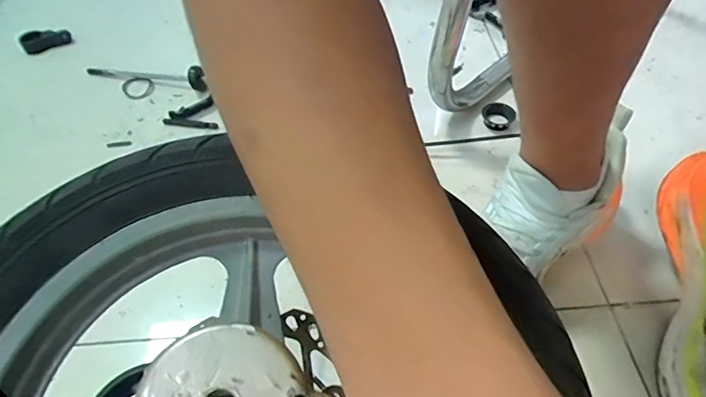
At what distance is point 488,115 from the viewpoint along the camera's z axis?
63.5 cm

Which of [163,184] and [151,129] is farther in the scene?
[151,129]

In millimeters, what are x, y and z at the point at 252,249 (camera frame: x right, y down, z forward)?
(-49, 25, 245)

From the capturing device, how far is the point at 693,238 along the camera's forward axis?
1.384ft

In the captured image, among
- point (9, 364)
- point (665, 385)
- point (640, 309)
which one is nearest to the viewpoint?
point (9, 364)

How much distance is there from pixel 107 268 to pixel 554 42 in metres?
0.246

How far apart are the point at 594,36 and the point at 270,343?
225 mm

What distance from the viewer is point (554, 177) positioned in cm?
37.9

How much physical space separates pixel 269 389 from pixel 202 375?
22 millimetres

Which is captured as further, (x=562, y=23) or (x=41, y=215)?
(x=562, y=23)

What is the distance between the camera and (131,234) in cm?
22.8

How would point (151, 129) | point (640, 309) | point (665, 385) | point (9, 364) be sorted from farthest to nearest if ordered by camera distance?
point (151, 129)
point (640, 309)
point (665, 385)
point (9, 364)

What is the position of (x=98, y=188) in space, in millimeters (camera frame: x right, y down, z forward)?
(-116, -5, 228)

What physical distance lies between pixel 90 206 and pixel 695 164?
491 mm

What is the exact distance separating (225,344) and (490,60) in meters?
0.739

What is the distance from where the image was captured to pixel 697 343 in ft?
1.269

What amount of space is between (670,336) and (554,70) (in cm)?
28.6

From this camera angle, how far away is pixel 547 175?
0.382 metres

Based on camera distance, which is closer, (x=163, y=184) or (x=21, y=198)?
(x=163, y=184)

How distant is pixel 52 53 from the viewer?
72.5 centimetres

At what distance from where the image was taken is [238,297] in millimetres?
235

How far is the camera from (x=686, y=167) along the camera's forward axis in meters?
0.464

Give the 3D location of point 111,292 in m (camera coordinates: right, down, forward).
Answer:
(-0.112, 0.043, 0.229)
